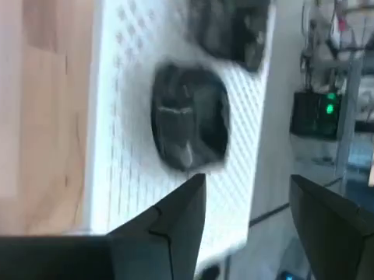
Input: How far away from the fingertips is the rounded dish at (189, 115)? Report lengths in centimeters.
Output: 12.8 cm.
